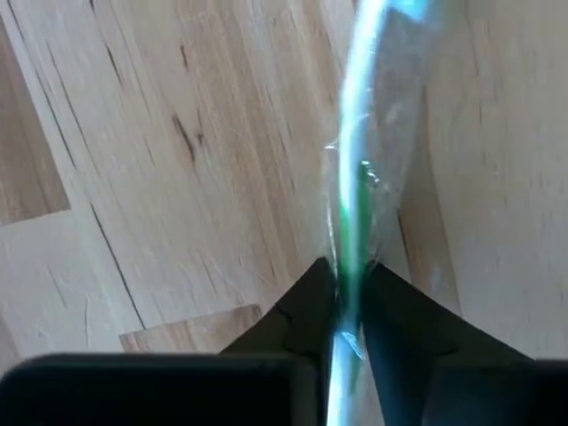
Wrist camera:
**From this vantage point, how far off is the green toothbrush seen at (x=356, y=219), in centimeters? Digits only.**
9.4

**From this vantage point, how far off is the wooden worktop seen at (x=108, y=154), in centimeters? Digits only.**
9.7

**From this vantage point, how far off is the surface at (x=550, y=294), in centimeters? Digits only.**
9.4

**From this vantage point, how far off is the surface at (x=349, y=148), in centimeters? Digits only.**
9.1

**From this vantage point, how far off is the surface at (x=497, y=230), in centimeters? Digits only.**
9.2

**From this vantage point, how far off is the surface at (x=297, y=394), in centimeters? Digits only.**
3.7

